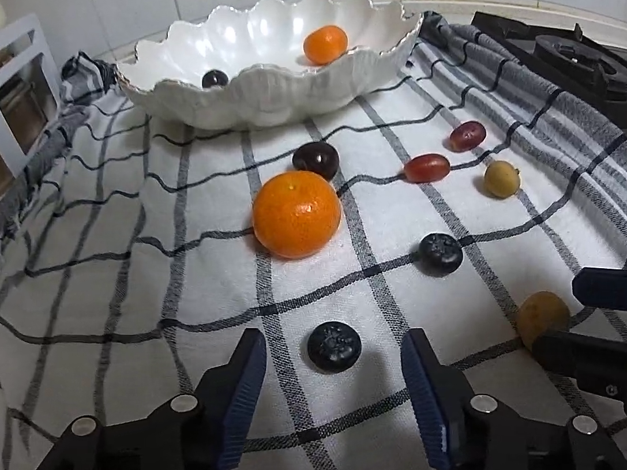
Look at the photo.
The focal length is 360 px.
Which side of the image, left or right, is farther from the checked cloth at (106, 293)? right
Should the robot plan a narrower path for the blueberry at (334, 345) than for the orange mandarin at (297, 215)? yes
